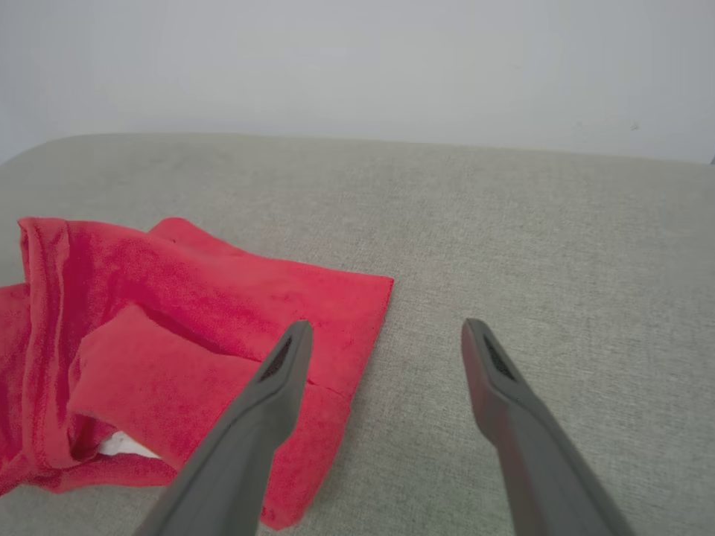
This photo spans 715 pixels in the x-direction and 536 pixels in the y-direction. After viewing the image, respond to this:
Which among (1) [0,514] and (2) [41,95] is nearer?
(1) [0,514]

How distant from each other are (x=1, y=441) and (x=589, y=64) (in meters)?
0.595

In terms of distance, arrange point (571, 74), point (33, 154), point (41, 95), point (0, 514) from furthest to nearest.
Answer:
point (41, 95), point (33, 154), point (571, 74), point (0, 514)

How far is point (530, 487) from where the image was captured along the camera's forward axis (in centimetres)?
6.0

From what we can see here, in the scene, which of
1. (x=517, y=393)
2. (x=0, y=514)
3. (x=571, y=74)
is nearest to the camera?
(x=517, y=393)

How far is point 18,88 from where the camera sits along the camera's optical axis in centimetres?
73.8

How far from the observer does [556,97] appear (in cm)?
44.5

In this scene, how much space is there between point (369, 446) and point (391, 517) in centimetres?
3.2

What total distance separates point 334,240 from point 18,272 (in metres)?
0.293

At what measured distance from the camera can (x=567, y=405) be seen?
0.177 metres

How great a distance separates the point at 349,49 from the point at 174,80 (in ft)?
1.023

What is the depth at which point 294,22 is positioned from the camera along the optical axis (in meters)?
0.481

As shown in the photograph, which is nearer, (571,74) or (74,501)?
(74,501)

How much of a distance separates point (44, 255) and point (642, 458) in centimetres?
31.8

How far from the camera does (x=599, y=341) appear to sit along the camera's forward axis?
0.196m

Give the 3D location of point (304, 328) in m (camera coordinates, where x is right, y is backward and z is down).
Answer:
(-0.014, -0.100, 0.016)

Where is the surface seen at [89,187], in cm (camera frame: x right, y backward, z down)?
(-30.1, -42.0, -9.0)

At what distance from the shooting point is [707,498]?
14.3cm

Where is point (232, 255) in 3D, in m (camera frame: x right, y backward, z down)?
(-0.089, -0.266, -0.009)

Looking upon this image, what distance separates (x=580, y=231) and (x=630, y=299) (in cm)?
6.3

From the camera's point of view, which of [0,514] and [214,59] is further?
[214,59]

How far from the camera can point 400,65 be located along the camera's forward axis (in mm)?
478

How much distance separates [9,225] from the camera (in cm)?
39.6
